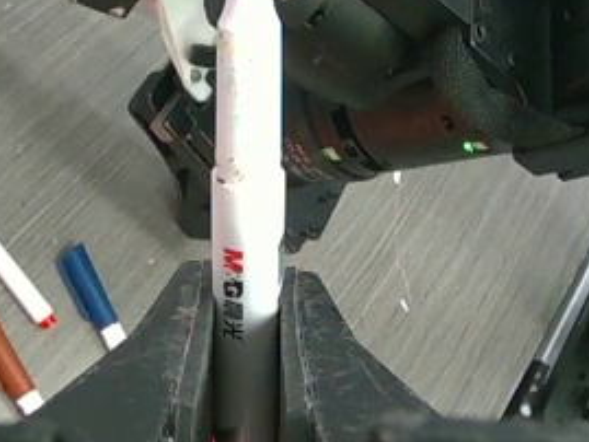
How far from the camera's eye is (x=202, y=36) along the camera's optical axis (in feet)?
1.060

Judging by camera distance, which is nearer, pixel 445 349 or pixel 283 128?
pixel 283 128

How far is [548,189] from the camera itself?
0.622 m

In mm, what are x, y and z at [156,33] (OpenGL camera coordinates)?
(-77, 105, -474)

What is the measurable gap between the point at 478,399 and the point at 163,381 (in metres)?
0.471

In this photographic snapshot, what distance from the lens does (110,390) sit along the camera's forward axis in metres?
0.090

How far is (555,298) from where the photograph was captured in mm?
598

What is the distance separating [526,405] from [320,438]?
1.676 feet

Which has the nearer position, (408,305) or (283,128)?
(283,128)

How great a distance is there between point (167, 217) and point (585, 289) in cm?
31.8

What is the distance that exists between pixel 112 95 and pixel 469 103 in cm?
24.6

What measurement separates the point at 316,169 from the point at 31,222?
15.4 cm

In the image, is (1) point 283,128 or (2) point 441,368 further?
(2) point 441,368

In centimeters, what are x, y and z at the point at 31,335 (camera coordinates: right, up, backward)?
(-12.2, -5.3, -39.5)

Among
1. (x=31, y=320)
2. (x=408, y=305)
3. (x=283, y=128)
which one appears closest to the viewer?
(x=283, y=128)

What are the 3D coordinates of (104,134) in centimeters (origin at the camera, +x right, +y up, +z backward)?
(-9.9, 4.5, -44.1)

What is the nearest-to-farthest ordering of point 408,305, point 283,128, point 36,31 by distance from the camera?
point 283,128 < point 36,31 < point 408,305

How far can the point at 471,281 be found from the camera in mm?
559

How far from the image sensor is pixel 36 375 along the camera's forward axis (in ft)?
1.286

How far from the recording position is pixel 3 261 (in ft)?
1.277

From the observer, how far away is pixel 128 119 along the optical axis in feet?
1.477

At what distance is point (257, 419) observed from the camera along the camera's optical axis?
0.125 meters

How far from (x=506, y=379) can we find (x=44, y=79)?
1.104 feet
